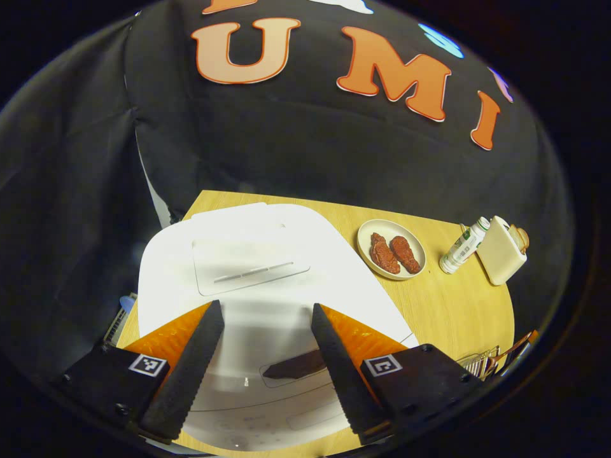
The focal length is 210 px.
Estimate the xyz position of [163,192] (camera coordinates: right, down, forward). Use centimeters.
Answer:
(-59.8, -18.5, 70.6)

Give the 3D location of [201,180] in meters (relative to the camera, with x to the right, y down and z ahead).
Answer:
(-0.397, -0.217, 0.697)

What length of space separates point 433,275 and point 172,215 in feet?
3.439

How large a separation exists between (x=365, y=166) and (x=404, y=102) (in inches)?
10.96

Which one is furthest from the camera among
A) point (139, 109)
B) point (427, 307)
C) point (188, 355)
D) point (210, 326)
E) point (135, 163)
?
point (135, 163)

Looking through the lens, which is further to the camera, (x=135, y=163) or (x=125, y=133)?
(x=135, y=163)

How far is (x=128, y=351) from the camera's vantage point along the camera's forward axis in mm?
52

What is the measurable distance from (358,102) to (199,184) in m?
0.664

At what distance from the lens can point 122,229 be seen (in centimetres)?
53.9

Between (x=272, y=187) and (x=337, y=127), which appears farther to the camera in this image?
(x=272, y=187)

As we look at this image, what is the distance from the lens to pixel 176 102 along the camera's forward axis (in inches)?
17.83

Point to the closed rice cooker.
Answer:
(252,280)

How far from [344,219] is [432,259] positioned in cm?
30.2

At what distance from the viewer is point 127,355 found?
0.048 meters

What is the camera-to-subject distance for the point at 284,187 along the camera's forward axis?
693 mm

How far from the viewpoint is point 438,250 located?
540 mm

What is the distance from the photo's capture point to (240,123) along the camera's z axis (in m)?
0.525

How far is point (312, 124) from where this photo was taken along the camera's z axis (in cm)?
51.7
